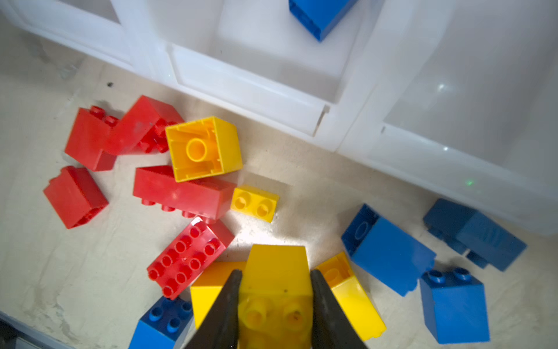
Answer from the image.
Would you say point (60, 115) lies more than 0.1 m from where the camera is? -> yep
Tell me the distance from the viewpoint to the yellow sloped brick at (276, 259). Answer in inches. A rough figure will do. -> about 4 in
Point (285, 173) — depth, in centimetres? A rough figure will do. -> about 16 cm
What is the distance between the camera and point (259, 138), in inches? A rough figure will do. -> about 6 in
